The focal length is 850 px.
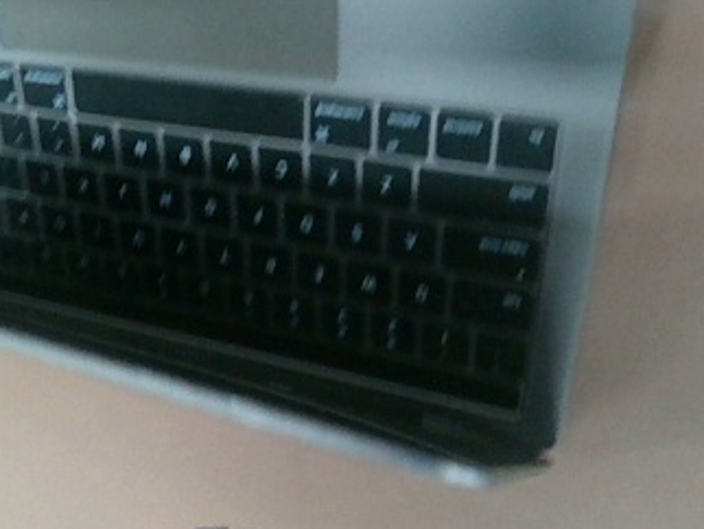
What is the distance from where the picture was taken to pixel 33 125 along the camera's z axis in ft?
1.03

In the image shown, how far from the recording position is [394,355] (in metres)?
0.30

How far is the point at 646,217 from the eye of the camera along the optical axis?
260mm

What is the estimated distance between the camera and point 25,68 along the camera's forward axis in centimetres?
30.5

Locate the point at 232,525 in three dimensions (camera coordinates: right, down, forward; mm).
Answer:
(-55, 120, 383)

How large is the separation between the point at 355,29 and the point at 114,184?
11.3cm

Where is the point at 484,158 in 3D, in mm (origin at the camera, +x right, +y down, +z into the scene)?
(39, -32, 258)

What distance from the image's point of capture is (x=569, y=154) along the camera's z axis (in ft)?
0.82

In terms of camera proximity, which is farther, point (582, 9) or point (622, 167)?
point (622, 167)

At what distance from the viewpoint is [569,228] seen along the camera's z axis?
0.26 meters

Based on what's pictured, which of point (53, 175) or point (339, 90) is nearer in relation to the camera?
point (339, 90)

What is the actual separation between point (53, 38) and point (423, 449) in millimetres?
191

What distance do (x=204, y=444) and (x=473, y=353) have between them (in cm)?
14.0

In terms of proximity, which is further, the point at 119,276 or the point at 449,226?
the point at 119,276

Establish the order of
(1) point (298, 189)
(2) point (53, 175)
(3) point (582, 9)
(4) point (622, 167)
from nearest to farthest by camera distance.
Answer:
(3) point (582, 9), (4) point (622, 167), (1) point (298, 189), (2) point (53, 175)

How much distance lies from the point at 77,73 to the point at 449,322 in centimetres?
15.8

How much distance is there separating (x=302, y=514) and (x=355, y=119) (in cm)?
18.3

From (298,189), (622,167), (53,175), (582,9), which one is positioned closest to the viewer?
(582,9)

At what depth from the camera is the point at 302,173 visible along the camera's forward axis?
0.28 meters

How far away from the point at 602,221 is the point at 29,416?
0.936ft

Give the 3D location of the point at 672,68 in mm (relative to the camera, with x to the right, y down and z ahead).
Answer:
(88, -54, 240)

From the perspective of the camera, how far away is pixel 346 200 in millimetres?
280

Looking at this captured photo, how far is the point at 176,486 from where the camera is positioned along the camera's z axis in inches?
15.13
